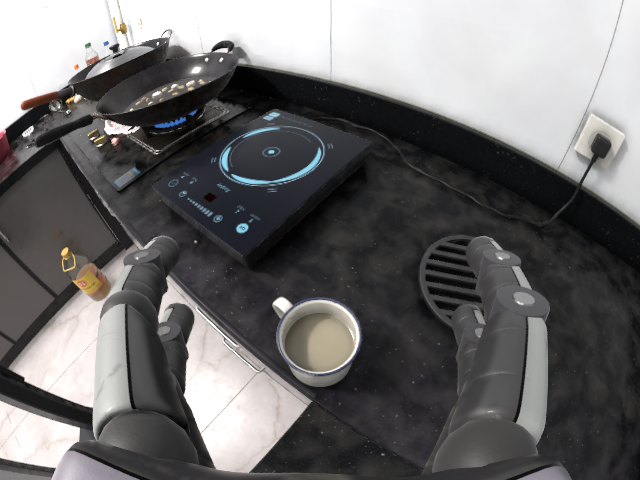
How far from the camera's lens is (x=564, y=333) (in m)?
0.350

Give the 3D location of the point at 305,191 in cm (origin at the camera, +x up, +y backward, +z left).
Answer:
(7.8, -47.7, 2.3)

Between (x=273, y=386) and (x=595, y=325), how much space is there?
3.452 ft

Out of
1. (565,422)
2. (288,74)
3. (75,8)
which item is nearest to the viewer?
(565,422)

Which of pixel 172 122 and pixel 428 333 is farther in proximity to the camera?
pixel 172 122

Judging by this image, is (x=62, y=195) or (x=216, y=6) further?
(x=62, y=195)

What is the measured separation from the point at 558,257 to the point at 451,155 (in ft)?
1.051

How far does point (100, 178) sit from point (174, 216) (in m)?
0.333

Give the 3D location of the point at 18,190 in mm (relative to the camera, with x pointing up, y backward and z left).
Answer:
(213, -801, 1295)

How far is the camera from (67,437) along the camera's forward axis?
0.796m

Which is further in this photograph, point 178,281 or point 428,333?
point 178,281

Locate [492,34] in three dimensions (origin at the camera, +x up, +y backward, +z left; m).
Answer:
(0.376, -0.391, -0.316)

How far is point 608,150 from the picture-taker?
0.337m

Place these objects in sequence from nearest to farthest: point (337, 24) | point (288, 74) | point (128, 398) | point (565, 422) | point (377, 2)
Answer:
point (128, 398), point (565, 422), point (377, 2), point (337, 24), point (288, 74)

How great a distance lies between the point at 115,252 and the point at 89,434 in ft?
3.385

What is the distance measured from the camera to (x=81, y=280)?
1.116m

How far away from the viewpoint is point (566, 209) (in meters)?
0.483

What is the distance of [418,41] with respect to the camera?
0.494 metres

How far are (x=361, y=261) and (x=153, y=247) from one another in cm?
36.6

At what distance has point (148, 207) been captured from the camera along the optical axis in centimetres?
54.0

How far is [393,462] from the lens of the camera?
0.884ft

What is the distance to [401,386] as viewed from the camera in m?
0.330

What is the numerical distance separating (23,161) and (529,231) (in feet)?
5.545
